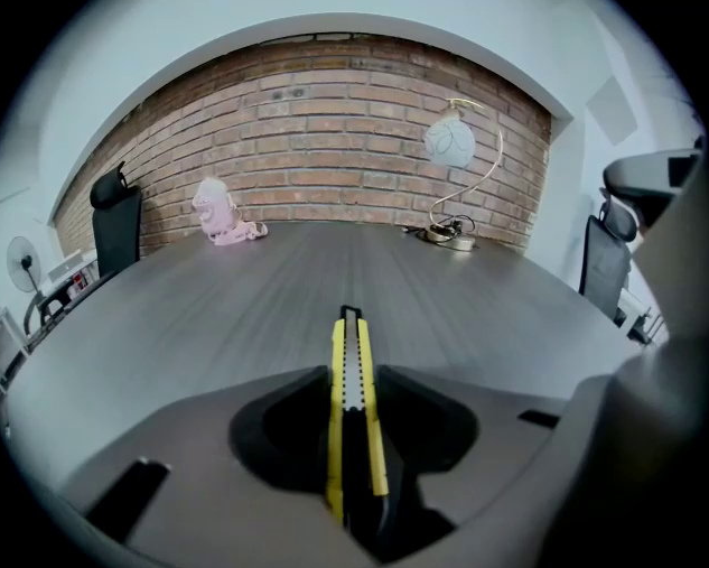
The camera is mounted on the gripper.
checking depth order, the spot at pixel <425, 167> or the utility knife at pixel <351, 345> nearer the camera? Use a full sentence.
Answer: Of the spot at pixel <425, 167> and the utility knife at pixel <351, 345>, nearest the camera position is the utility knife at pixel <351, 345>.
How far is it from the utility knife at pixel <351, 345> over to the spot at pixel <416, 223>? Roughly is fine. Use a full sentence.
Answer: From the utility knife at pixel <351, 345> to the spot at pixel <416, 223> it is 57 centimeters.
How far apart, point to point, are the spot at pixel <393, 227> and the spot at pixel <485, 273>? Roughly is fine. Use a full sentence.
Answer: The Euclidean distance from the spot at pixel <393, 227> to the spot at pixel <485, 273> measures 33 centimeters.
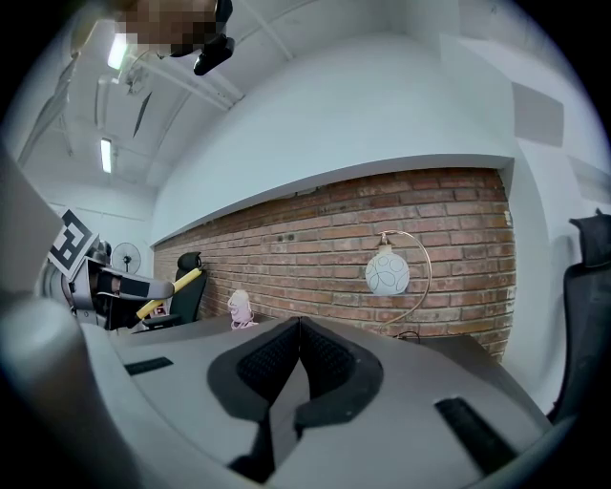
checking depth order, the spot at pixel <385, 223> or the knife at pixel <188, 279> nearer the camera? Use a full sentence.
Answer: Of the spot at pixel <385, 223> and the knife at pixel <188, 279>, nearest the camera position is the knife at pixel <188, 279>.
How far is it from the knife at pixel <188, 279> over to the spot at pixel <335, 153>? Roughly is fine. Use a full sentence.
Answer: From the knife at pixel <188, 279> to the spot at pixel <335, 153> it is 62 centimeters.
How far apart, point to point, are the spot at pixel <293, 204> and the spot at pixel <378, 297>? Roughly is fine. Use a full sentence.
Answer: The Euclidean distance from the spot at pixel <293, 204> to the spot at pixel <378, 297> measures 60 centimeters.
